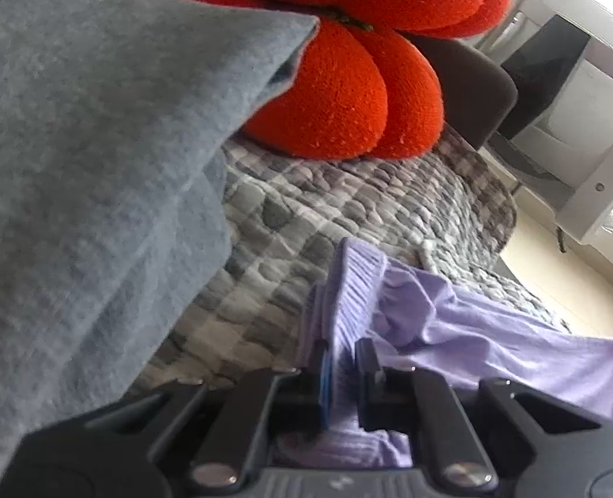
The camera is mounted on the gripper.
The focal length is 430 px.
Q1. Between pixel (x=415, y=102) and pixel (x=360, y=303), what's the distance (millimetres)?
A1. 242 millimetres

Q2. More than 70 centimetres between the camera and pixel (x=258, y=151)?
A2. no

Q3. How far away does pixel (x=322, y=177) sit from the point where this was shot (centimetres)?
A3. 32.1 centimetres

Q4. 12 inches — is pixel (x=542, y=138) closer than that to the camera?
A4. no

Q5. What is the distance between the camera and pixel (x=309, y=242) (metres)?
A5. 0.230 metres

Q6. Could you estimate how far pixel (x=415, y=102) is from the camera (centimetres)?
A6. 35.0 centimetres

